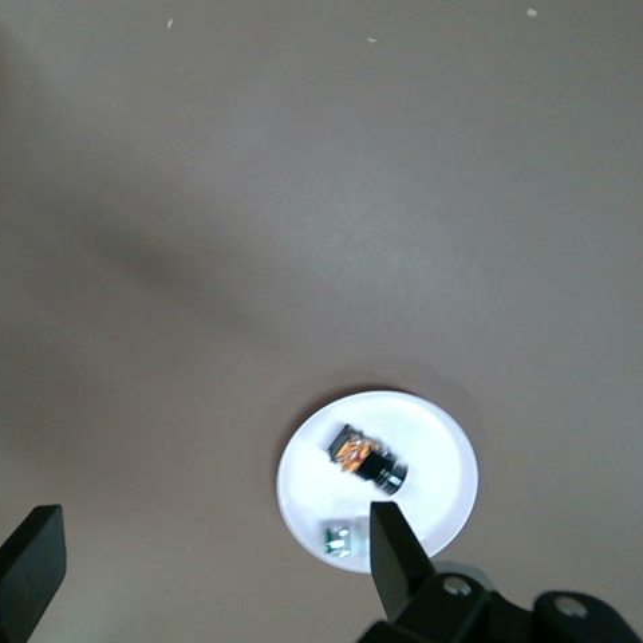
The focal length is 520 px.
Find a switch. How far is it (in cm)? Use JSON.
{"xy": [339, 541], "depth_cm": 49.0}
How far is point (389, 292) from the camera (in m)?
0.46
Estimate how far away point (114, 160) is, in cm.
45.1
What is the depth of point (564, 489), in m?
0.49
